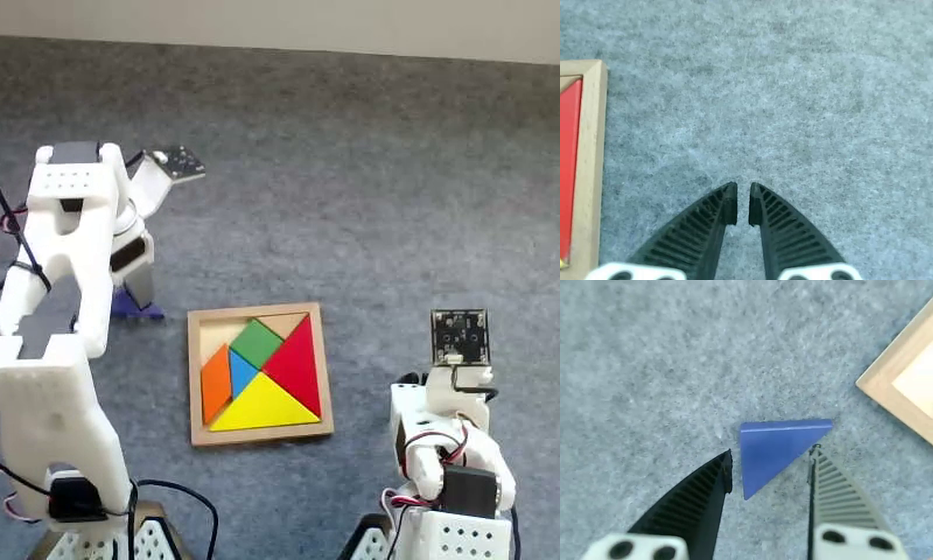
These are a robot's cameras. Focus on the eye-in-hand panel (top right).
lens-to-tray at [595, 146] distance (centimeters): 13.8
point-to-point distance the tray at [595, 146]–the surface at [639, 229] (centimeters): 4.9
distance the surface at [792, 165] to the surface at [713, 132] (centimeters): 4.9
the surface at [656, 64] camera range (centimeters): 16.2
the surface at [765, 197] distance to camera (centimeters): 11.5
